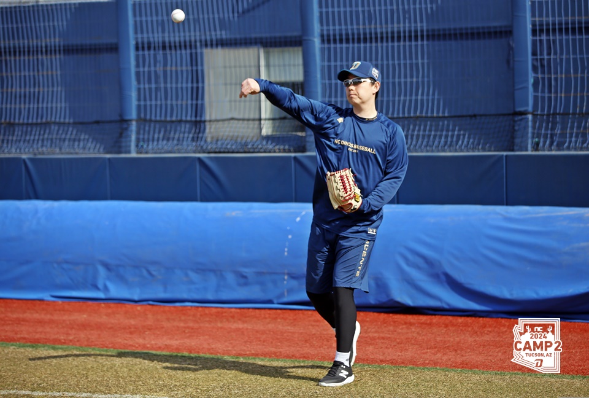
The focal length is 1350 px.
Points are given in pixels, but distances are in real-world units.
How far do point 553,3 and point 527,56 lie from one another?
2.33 feet

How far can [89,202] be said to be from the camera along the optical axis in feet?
53.4

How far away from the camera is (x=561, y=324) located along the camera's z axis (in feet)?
40.7

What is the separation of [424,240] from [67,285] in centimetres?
434

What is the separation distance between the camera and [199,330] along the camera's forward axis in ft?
41.7

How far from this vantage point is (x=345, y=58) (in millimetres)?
18500

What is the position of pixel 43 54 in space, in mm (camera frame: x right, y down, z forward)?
(-3763, -2169, 20297)

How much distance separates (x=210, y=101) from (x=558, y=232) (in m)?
7.65

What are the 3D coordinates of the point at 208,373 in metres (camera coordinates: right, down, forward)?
(-0.60, 1.21, 9.41)

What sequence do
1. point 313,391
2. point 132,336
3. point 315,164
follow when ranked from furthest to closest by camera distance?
point 315,164 > point 132,336 > point 313,391

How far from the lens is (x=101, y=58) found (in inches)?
809

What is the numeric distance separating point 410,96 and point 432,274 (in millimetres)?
5061

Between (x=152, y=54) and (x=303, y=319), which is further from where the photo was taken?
(x=152, y=54)

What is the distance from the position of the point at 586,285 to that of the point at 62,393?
5788mm

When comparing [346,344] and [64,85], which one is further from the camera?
[64,85]

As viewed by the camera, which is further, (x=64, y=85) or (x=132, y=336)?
(x=64, y=85)

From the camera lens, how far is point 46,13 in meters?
20.5

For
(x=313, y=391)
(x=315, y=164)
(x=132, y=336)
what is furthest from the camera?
(x=315, y=164)

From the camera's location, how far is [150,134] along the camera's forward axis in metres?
19.2

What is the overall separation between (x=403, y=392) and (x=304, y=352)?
2692 mm

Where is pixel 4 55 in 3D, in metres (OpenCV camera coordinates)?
(-4.39, -2.17, 20.48)

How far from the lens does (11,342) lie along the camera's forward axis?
1180 centimetres

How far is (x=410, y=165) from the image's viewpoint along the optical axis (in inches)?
675
